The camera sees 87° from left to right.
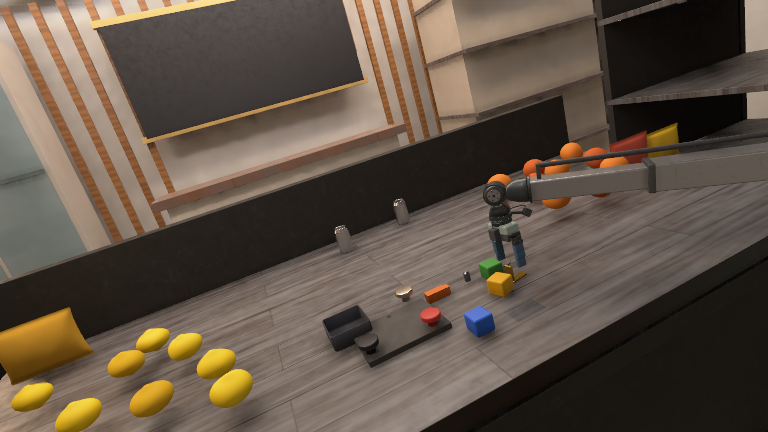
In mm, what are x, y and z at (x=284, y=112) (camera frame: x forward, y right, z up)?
(3852, -944, 982)

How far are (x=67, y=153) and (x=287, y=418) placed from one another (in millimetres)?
3503

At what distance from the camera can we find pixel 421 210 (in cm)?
215.6

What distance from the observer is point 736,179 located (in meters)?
0.99

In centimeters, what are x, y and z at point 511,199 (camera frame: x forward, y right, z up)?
(119.8, 37.6, 4.9)

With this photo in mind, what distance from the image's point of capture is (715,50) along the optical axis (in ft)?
8.64

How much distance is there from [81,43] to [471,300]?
11.402ft

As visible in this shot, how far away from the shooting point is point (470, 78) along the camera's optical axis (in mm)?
3312

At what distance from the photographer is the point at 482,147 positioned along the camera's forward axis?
7.384 ft

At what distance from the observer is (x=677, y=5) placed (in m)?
2.45

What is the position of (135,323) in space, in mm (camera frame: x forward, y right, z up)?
(1745, -1069, -462)

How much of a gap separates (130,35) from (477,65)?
2702 mm

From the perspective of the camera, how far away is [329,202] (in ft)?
6.56

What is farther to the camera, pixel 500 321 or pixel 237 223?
pixel 237 223

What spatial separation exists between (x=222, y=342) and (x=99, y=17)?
9.919ft

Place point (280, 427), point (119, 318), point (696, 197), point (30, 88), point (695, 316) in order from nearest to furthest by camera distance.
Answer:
point (280, 427)
point (695, 316)
point (696, 197)
point (119, 318)
point (30, 88)

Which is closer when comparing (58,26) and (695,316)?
(695,316)

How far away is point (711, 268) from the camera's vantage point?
1018 millimetres

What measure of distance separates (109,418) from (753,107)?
4.19 metres

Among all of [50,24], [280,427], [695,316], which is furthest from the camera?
[50,24]

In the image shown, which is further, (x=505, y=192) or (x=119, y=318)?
(x=119, y=318)

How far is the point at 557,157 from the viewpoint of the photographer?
241.1 centimetres

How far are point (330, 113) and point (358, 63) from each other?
563 millimetres
